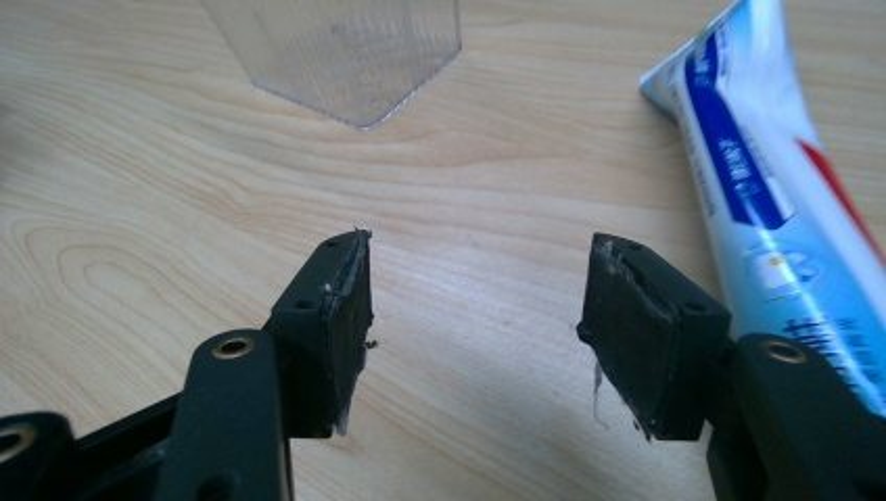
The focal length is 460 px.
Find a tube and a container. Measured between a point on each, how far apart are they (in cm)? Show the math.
Tube: pixel (753, 178), depth: about 12.0 cm
Container: pixel (345, 53), depth: about 18.6 cm
Difference across the image: about 13.8 cm
Depth difference = 18.6 - 12.0 = 6.6 cm
Total distance = sqrt(difference across the image^2 + depth difference^2) = sqrt(13.8^2 + 6.6^2) = 15.3 cm
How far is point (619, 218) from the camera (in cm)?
16.4
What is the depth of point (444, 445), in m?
0.13
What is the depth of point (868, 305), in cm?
9.7
